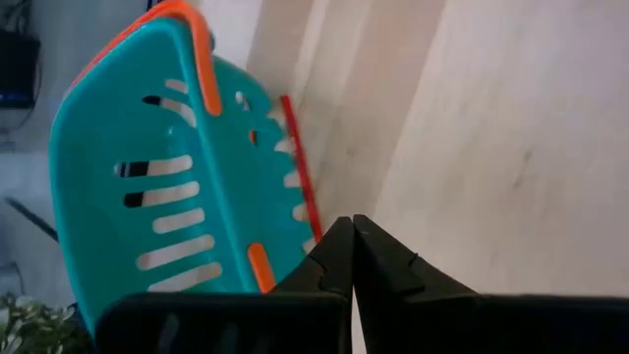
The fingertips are 11 centimeters off the work surface.
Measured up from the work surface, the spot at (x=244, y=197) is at 9 centimeters.
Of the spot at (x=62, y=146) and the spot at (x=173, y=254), the spot at (x=62, y=146) is higher.
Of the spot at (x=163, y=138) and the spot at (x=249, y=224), the spot at (x=249, y=224) is higher.
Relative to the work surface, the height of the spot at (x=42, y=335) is 11 centimeters.
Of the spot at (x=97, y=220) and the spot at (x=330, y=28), the spot at (x=97, y=220) is higher.
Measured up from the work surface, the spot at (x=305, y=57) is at 0 centimeters.
